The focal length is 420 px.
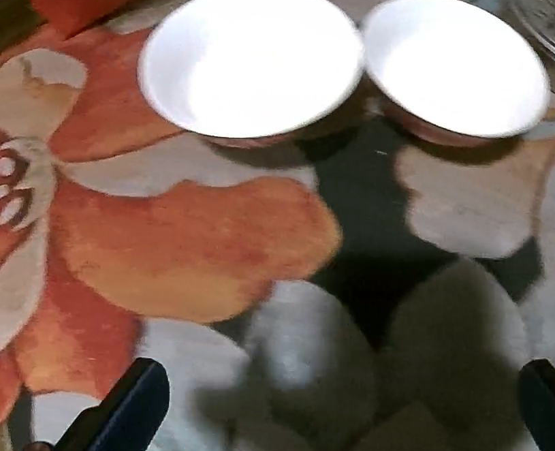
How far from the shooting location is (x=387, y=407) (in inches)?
7.31

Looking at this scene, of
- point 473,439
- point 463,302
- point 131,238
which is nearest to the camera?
point 473,439

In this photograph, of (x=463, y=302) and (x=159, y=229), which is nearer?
(x=463, y=302)

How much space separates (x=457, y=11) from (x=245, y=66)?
13.9cm

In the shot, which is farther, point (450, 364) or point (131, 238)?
point (131, 238)

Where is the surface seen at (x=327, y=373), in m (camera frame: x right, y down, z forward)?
(0.023, 0.072, 0.194)

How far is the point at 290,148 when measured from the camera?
24.1 centimetres

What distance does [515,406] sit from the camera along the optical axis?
18.0 cm

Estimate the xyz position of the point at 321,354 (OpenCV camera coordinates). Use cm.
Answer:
(2.0, 6.3, 19.7)

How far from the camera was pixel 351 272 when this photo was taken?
8.35 inches

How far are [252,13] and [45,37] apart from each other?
0.653ft

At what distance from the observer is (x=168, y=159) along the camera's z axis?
242mm

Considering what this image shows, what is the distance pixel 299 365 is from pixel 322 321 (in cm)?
2.5

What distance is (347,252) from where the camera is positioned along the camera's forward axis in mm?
216

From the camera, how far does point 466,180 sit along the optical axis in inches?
9.04

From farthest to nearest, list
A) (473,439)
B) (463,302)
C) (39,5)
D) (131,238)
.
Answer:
(39,5) > (131,238) > (463,302) > (473,439)

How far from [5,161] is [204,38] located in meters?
0.163

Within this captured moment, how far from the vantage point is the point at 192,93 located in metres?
0.235

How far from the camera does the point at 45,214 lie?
23.2 cm

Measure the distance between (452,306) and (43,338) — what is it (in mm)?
226

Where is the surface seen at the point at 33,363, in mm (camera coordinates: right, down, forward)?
(-142, 74, 200)

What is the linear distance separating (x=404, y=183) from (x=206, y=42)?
0.477 ft

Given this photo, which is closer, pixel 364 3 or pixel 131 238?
pixel 131 238
